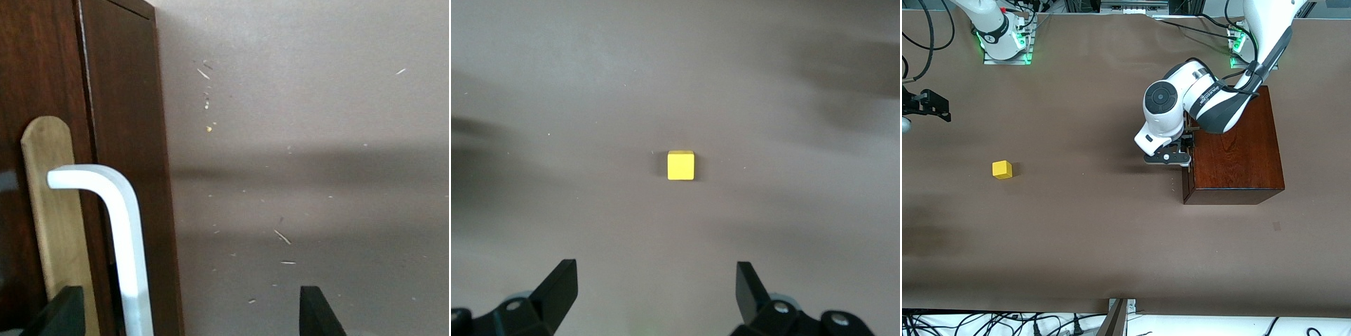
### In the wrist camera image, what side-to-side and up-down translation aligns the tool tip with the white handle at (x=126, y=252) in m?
Approximately 0.025m to the left and 0.028m up.

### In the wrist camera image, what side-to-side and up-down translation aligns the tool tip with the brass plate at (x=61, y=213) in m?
Approximately 0.052m to the left and 0.043m up.

